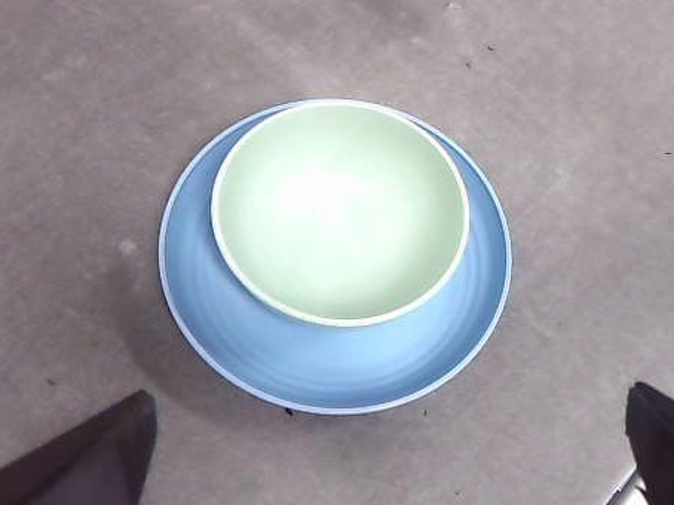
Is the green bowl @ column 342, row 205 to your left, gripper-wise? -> yep
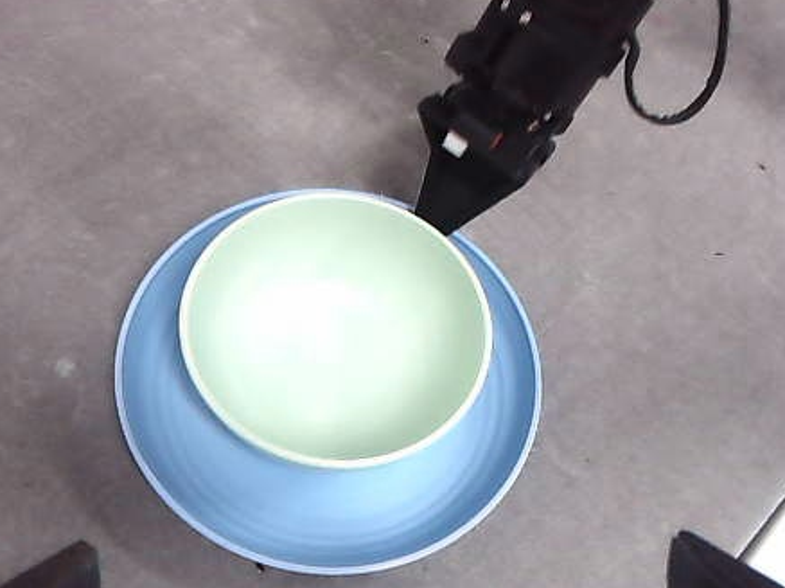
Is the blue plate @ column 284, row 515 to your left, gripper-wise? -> yep
